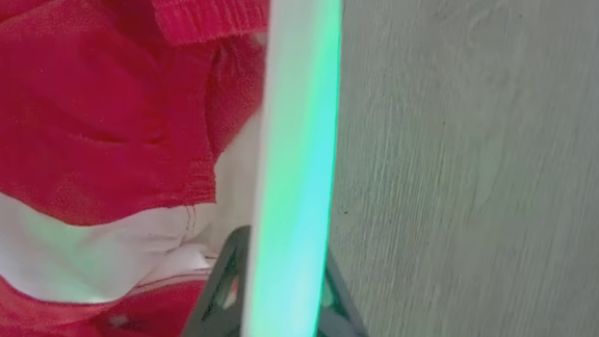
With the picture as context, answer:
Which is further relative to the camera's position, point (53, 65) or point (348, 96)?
point (348, 96)

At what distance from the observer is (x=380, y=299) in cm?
42.3

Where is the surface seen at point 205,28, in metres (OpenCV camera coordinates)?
(-0.031, -0.046, 0.167)

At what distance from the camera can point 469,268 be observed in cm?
41.3

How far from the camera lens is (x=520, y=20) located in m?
0.39

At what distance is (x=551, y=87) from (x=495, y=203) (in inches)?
3.80

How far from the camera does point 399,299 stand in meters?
0.42

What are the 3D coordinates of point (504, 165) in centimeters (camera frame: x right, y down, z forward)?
(15.7, -0.2, 40.3)

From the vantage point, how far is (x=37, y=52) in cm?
16.0

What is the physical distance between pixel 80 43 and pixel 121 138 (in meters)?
0.03

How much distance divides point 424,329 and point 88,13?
1.164 ft

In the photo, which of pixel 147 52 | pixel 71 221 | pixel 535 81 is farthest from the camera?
pixel 535 81

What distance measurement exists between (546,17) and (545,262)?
0.19 m

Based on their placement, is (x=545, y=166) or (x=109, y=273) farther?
(x=545, y=166)

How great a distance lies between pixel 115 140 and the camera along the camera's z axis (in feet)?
0.56

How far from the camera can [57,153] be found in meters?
0.16

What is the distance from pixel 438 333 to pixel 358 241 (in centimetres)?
9.6

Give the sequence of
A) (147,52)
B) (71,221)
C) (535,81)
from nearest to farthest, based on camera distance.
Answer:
1. (71,221)
2. (147,52)
3. (535,81)

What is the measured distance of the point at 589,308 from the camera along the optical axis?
40.3cm

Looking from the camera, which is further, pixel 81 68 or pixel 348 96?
pixel 348 96

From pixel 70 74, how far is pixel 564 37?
361mm

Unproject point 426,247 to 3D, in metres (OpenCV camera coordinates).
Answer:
(0.100, 0.062, 0.416)

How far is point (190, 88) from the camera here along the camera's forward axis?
0.585 ft
